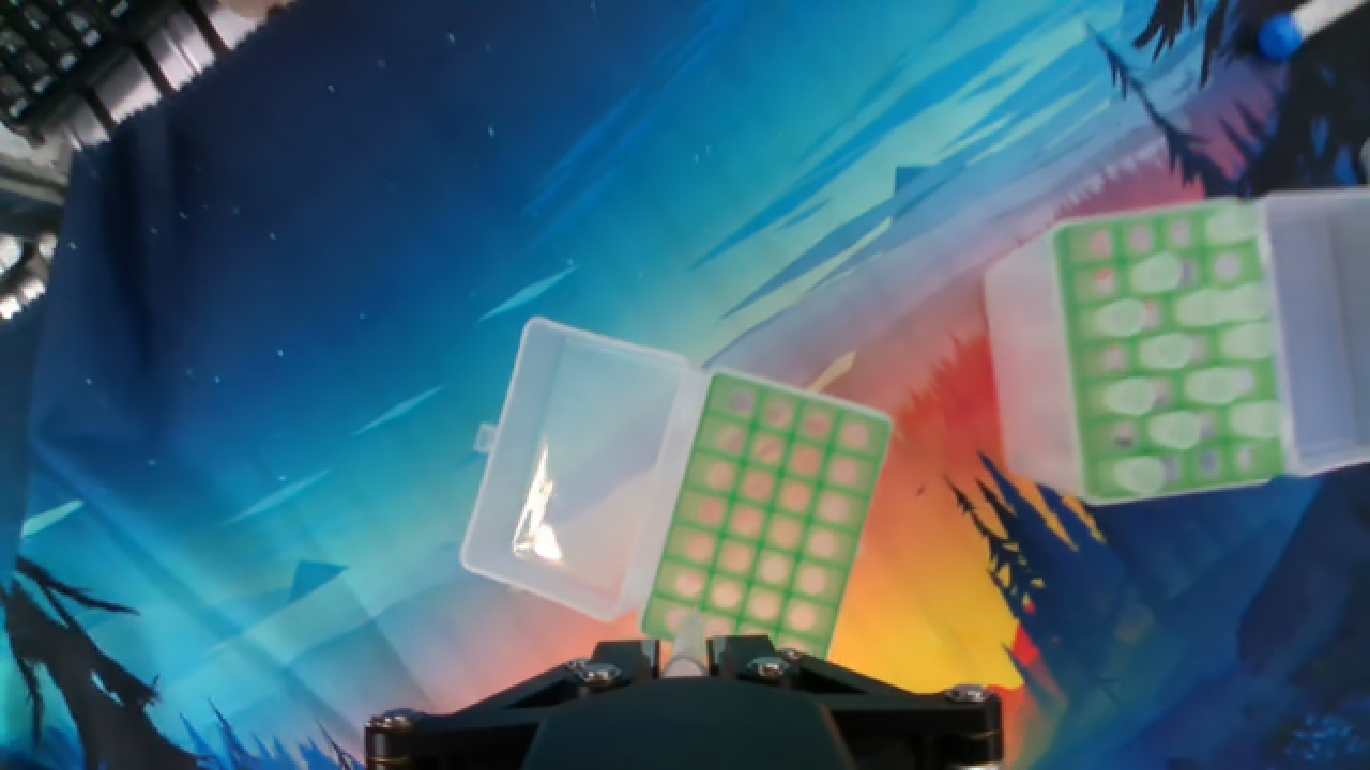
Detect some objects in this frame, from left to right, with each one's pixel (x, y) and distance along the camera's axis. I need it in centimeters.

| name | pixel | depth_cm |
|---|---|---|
| clear plastic box | [621, 478] | 56.8 |
| blue ball | [1281, 37] | 54.4 |
| clear plastic box | [1311, 244] | 50.2 |

